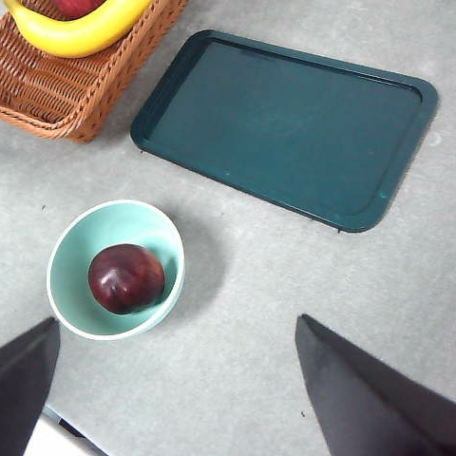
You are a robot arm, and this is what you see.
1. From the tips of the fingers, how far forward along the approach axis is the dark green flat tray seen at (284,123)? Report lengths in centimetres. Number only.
32.3
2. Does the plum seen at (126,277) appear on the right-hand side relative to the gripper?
no
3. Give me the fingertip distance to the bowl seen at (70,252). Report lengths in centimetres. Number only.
27.5
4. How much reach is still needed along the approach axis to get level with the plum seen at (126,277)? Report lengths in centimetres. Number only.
19.9
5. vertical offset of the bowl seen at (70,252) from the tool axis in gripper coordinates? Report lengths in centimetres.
down by 8.7
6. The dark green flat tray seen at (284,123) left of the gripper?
no
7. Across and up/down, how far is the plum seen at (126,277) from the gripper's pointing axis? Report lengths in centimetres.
left by 4.1, then down by 8.9
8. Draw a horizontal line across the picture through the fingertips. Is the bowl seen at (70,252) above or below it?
above
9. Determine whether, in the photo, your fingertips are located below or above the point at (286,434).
above
